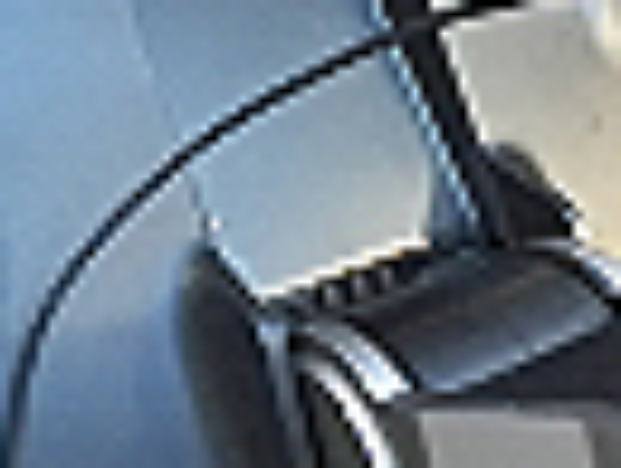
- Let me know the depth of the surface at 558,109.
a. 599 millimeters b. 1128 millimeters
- a
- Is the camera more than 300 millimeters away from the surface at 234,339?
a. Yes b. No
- a
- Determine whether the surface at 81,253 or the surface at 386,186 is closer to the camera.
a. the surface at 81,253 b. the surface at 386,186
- a
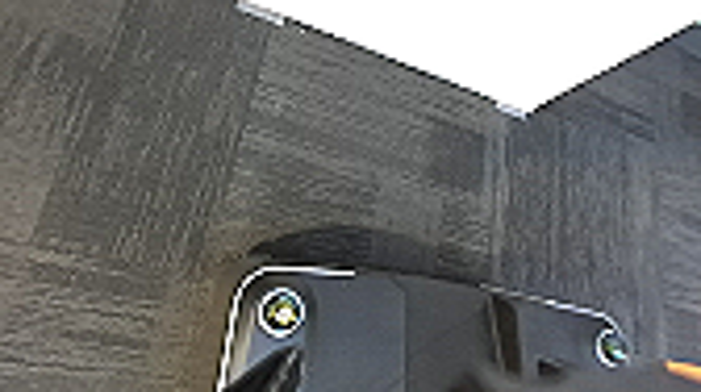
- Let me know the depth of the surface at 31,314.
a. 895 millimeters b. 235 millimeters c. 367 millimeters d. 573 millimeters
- d
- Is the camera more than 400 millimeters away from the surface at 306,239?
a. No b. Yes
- b
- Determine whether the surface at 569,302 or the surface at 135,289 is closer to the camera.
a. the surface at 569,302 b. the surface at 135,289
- b
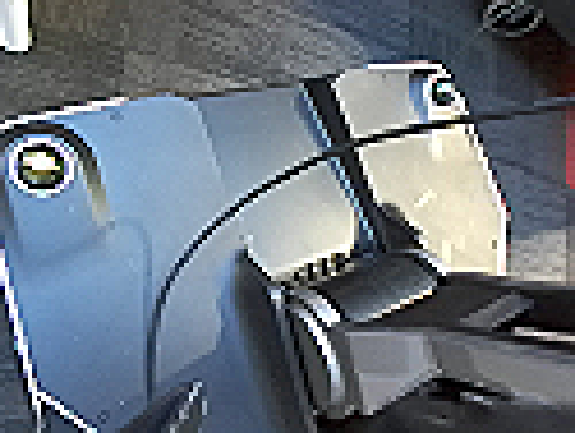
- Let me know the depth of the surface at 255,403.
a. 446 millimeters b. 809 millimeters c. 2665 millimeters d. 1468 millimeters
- a
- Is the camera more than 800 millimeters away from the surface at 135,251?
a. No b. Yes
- a
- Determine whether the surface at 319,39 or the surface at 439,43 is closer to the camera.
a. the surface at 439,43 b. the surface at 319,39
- b
